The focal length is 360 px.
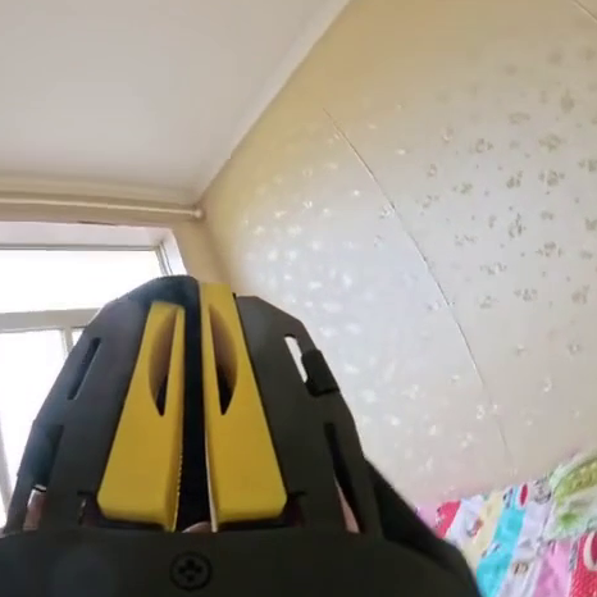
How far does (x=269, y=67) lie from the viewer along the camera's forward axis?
175.6cm

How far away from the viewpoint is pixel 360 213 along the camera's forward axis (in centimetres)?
161.1

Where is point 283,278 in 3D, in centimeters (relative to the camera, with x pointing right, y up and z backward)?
(-7.7, 10.7, -195.0)

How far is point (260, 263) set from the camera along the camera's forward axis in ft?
6.773

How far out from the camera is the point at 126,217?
6.503ft

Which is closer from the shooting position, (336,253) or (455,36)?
(455,36)

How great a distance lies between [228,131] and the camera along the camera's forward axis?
203.8cm

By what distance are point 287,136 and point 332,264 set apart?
2.471ft

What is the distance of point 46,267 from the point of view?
1.727 meters

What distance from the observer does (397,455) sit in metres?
1.510

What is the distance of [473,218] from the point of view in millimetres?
1283

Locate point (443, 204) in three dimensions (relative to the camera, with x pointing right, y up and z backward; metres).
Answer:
(0.578, 0.352, -1.356)

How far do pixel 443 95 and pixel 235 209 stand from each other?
1.370 metres

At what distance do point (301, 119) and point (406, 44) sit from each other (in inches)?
26.39

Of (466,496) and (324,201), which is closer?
(466,496)

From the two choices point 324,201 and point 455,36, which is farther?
point 324,201

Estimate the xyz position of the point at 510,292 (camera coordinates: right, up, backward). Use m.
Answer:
(0.762, 0.019, -1.206)

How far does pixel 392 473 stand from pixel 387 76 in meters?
1.711

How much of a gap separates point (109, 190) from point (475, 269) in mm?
2012

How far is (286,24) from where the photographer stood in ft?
5.118

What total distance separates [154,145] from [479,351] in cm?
193.7
